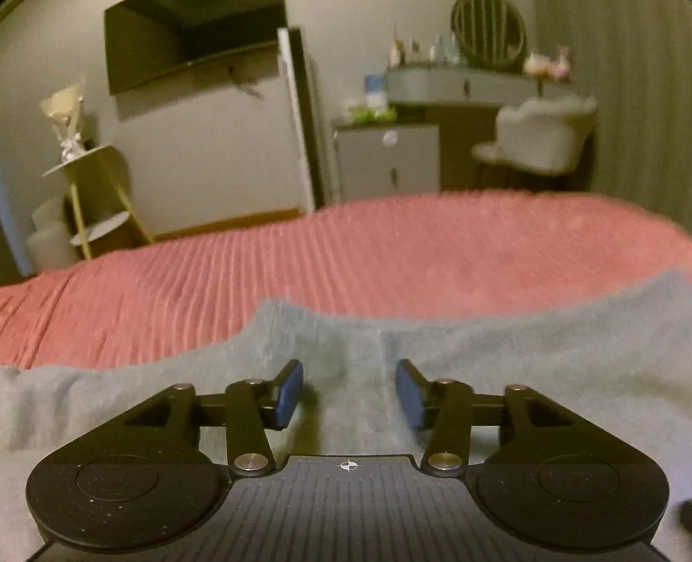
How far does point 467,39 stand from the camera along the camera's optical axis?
1255mm

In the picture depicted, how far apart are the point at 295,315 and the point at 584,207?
459 millimetres

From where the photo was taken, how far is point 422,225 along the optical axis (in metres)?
0.369

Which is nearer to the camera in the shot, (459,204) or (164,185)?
(459,204)

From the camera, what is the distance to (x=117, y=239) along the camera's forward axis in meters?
1.516

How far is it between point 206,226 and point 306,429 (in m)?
1.816

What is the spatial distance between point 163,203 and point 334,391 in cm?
188.4

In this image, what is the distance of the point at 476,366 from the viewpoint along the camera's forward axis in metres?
0.165

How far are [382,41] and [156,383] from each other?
5.489ft

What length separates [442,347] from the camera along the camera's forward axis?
0.582ft

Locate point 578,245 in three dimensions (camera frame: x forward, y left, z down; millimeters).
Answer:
(318, -271, -43)

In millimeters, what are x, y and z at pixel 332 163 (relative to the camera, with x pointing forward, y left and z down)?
(1397, 60, -516)

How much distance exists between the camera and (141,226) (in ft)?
5.437

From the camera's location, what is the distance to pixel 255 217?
5.742 feet

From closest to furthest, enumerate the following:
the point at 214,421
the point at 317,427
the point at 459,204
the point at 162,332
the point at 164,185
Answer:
1. the point at 214,421
2. the point at 317,427
3. the point at 162,332
4. the point at 459,204
5. the point at 164,185

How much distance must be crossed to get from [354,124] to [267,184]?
0.620 meters

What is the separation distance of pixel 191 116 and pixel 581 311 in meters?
1.822

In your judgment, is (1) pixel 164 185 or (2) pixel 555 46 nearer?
(2) pixel 555 46

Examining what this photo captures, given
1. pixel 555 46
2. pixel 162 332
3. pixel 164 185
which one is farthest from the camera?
pixel 164 185

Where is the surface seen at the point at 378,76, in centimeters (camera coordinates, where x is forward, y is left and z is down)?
(135.1, -15.1, -97.0)

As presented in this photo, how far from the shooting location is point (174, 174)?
1.590 meters

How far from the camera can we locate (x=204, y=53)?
1230mm

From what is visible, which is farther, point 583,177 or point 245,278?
point 583,177
